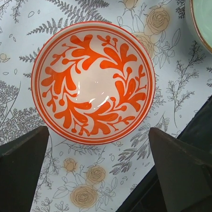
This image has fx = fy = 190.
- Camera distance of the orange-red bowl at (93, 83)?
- around 8.5 inches
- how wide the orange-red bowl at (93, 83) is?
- around 4.5 inches
